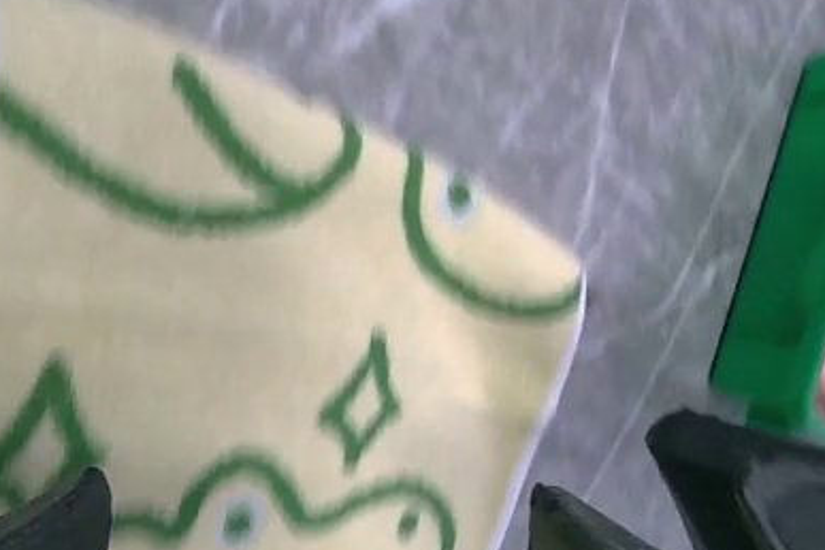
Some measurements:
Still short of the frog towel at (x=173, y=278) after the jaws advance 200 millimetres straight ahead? No
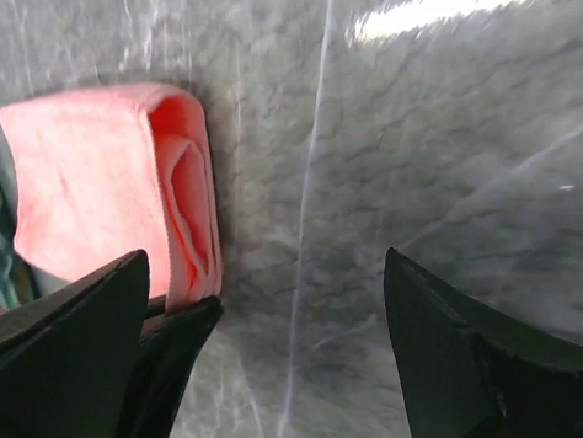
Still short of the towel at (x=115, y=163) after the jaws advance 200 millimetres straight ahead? No
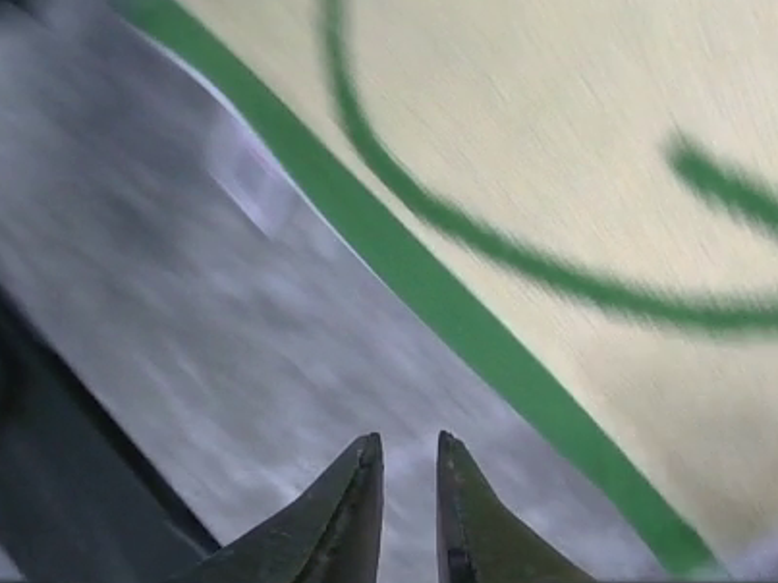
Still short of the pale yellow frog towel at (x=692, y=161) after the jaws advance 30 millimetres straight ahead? Yes
